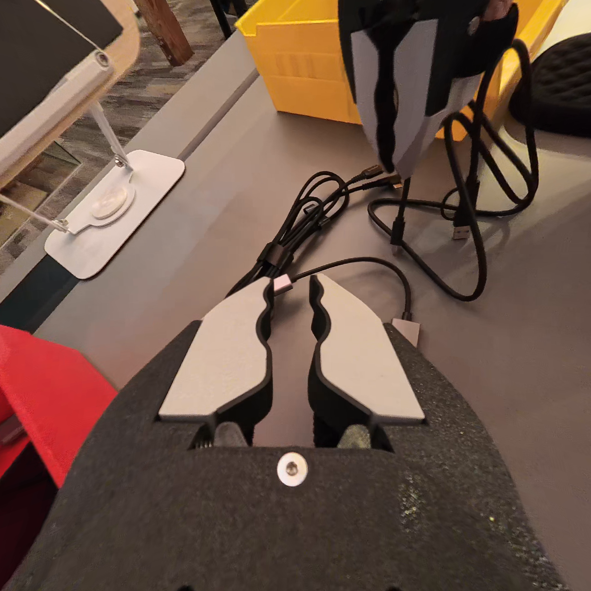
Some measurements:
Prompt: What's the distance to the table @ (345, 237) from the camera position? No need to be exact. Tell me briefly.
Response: It's about 25 cm away.

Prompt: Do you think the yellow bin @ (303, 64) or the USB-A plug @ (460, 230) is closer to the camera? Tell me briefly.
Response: The nearer one is the USB-A plug.

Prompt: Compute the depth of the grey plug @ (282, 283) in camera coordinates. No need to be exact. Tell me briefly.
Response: 22 cm, roughly.

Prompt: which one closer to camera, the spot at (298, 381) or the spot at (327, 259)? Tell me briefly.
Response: The spot at (298, 381) is nearer.

